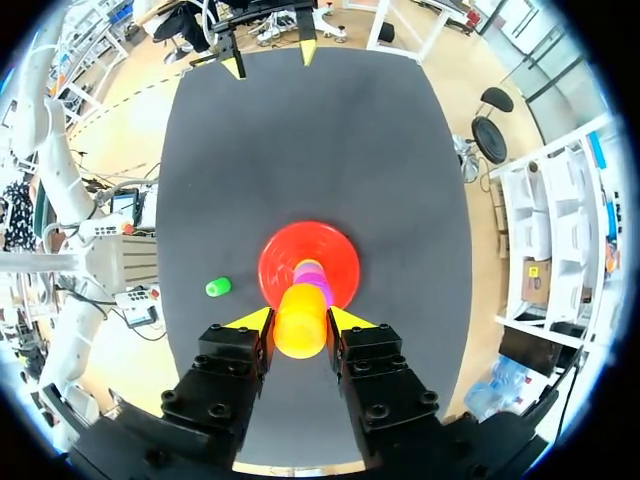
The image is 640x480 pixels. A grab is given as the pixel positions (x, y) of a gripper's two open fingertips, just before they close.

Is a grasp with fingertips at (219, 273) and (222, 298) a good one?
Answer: Yes

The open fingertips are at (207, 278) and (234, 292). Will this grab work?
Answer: Yes

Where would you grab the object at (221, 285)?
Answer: [[215, 273], [225, 298]]

